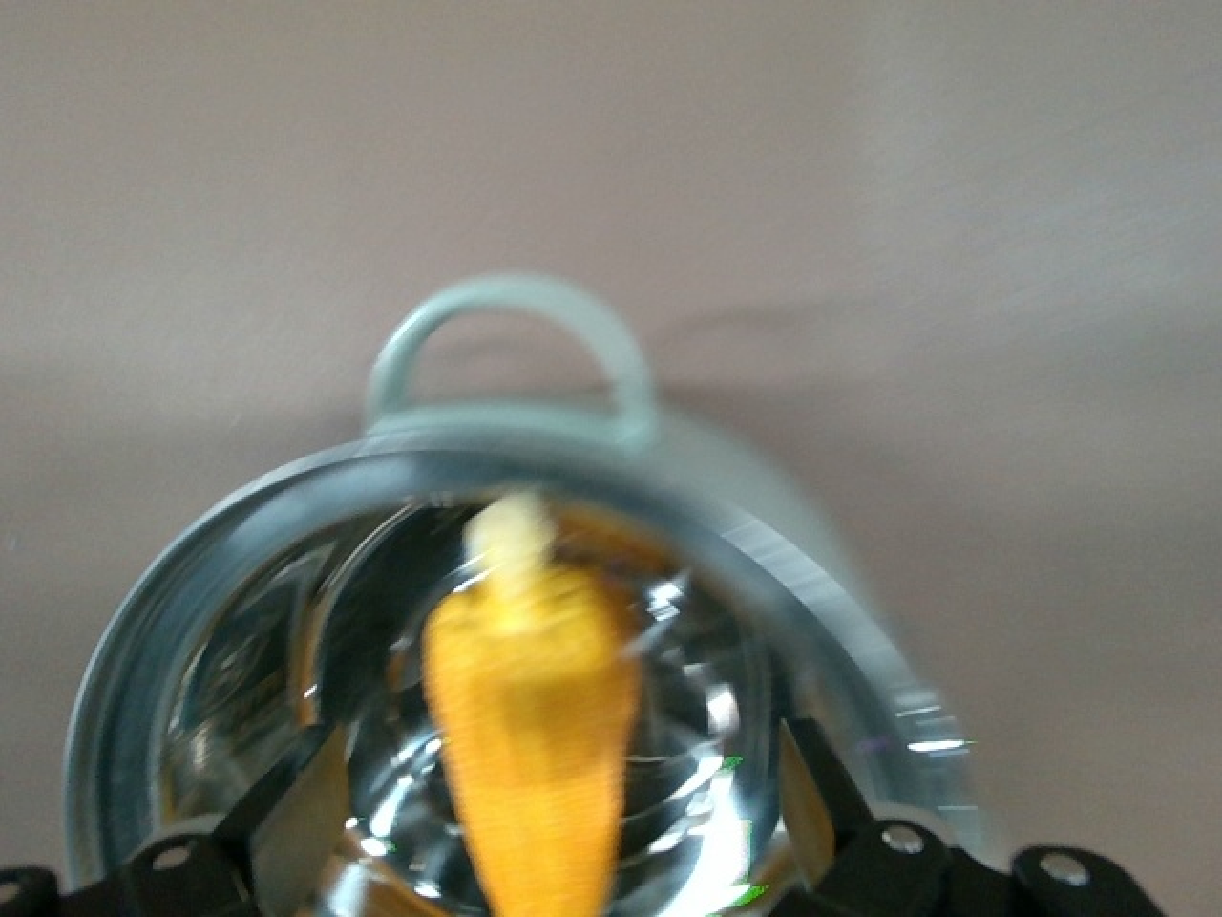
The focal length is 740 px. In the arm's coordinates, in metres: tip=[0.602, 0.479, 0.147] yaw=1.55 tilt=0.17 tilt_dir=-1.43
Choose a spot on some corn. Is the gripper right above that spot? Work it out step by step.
Corn: at (531, 682)
Spot straight below the gripper: (586, 686)
Offset right in the picture ≈ -0.013 m
Offset up in the picture ≈ 0.002 m
Picture right, in the arm's axes = (cos(yaw), sin(yaw)) = (cos(1.55), sin(1.55)) = (0.021, 1.000)
Picture up, in the arm's axes = (-sin(yaw), cos(yaw)) = (-1.000, 0.021)
Move = offset right × picture right + offset up × picture up = -0.013 × (0.021, 1.000) + 0.002 × (-1.000, 0.021) = (-0.002, -0.013) m
Target = tip + move = (0.602, 0.479) + (-0.002, -0.013) = (0.600, 0.466) m
Length of the move = √((-0.002)² + (-0.013)²) = 0.013 m
Lined up (within 0.02 m)? 0.013 < 0.02, so yes
